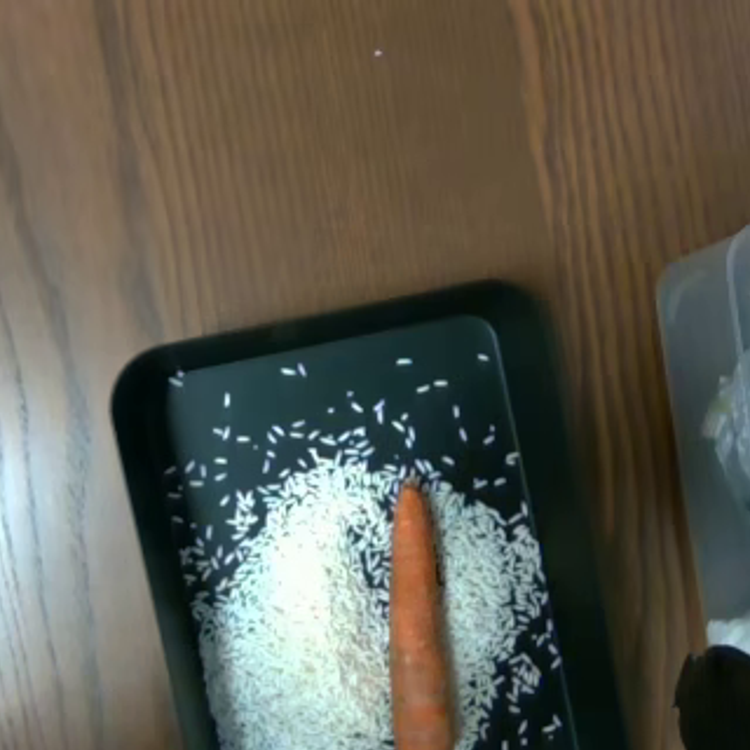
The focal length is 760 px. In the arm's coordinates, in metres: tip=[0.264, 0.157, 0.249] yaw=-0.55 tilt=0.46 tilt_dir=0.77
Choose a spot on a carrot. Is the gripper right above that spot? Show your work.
Carrot: pixel (416, 633)
Spot straight below the gripper: (247, 490)
Error right in the image ≈ 0.076 m
Error up in the image ≈ -0.065 m
Image right, in the arm's axes = (cos(yaw), sin(yaw)) = (cos(-0.55), sin(-0.55)) = (0.853, -0.523)
Image up, in the arm's axes = (-sin(yaw), cos(yaw)) = (0.523, 0.853)
Move = error right × image right + error up × image up = 0.076 × (0.853, -0.523) + (-0.065) × (0.523, 0.853) = (0.031, -0.095) m
Target = tip + move = (0.264, 0.157) + (0.031, -0.095) = (0.295, 0.062) m
Distance to move = √(0.031² + (-0.095)²) = 0.100 m
Lined up (within 0.02 m)? 0.100 ≥ 0.02, so no
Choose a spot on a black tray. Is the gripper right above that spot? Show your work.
Black tray: pixel (467, 331)
Spot straight below the gripper: (247, 490)
Error right in the image ≈ 0.103 m
Error up in the image ≈ 0.075 m
Image right, in the arm's axes = (cos(yaw), sin(yaw)) = (cos(-0.55), sin(-0.55)) = (0.853, -0.523)
Image up, in the arm's axes = (-sin(yaw), cos(yaw)) = (0.523, 0.853)
Move = error right × image right + error up × image up = 0.103 × (0.853, -0.523) + 0.075 × (0.523, 0.853) = (0.127, 0.010) m
Target = tip + move = (0.264, 0.157) + (0.127, 0.010) = (0.391, 0.167) m
Distance to move = √(0.127² + 0.010²) = 0.127 m
Lined up (within 0.02 m)? 0.127 ≥ 0.02, so no
